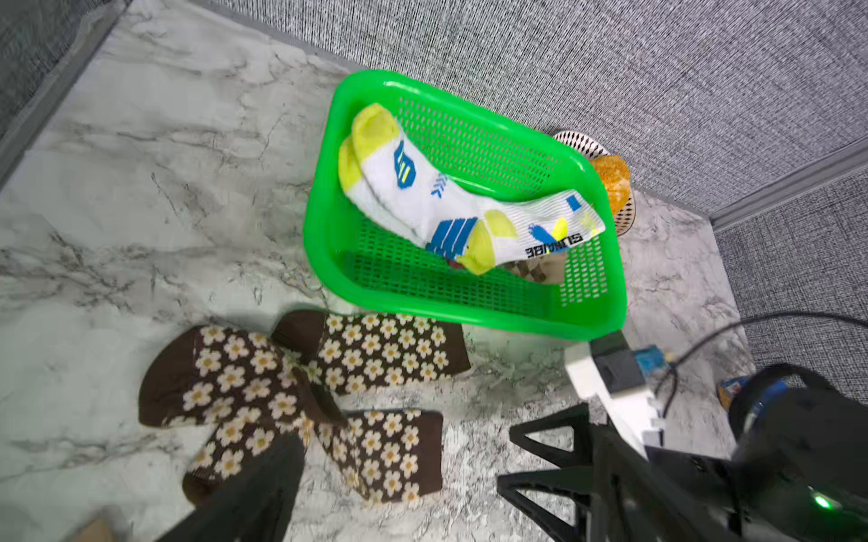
1. Figure out the distance from the fingertips to the green basket at (324, 224). Report lengths in m. No need to be exact. Digits only.
0.21
2. Along the approach axis only, how far from the fingertips to the tan check sock at (535, 272)? Report lengths in m. No need to be exact. Digits only.
0.33
3. The tan check sock at (535, 272) on the left side of the tool? Answer yes or no.
no
